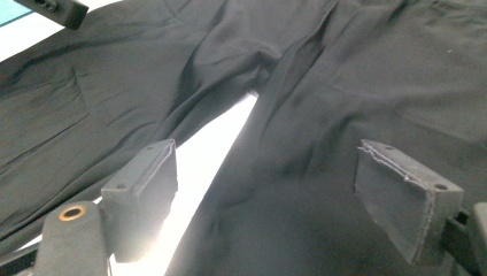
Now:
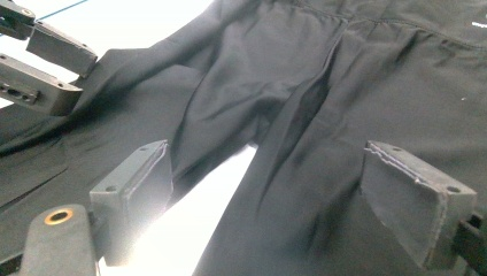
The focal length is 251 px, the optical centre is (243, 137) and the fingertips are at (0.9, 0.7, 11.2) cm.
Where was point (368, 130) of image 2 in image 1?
[359, 79]
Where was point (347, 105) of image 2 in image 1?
[342, 59]
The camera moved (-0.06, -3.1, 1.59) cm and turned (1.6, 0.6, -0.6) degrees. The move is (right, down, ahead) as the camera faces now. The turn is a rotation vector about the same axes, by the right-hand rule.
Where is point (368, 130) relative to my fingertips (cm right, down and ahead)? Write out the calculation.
Match in image 1: (359, 79)
Lens distortion: small
With the camera's turn undone = (359, 79) rotated by (-1.6, -0.6, 0.6) degrees = (356, 88)
Shift in y = 88 - 130 = -42 px
Pixels from centre = 88 - 137 = -49 px
Depth = (focal length · move down - pixels from centre · move ahead) / shift = (251 · (-3.1) - (-49) · 1.59) / (-42) = (-778.1 - (-77.91)) / (-42) = -700.19 / (-42) = 16.7 cm
Right of the camera = (x - centre x) · depth / focal length = (368 - 243) · 16.7 / 251 = 8.3 cm
Down from the camera = (y - centre y) · depth / focal length = (130 - 137) · 16.7 / 251 = -0.5 cm
Offset = (right, down, depth) - fingertips = (8.3, -0.5, 16.7) - (0.9, 0.7, 11.2) = (7.4, -1.2, 5.5) cm
Between the fingers? no
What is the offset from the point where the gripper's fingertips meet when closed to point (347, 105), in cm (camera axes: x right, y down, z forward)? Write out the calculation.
Match in image 1: (342, 59)
Lens distortion: small
With the camera's turn undone = (342, 59) rotated by (-1.6, -0.6, 0.6) degrees = (339, 68)
Shift in y = 68 - 105 = -37 px
Pixels from centre = 68 - 137 = -69 px
Depth = (focal length · move down - pixels from centre · move ahead) / shift = (251 · (-3.1) - (-69) · 1.59) / (-37) = (-778.1 - (-109.71)) / (-37) = -668.39 / (-37) = 18.1 cm
Right of the camera = (x - centre x) · depth / focal length = (347 - 243) · 18.1 / 251 = 7.5 cm
Down from the camera = (y - centre y) · depth / focal length = (105 - 137) · 18.1 / 251 = -2.3 cm
Offset = (right, down, depth) - fingertips = (7.5, -2.3, 18.1) - (0.9, 0.7, 11.2) = (6.6, -3.0, 6.9) cm
Between the fingers? no
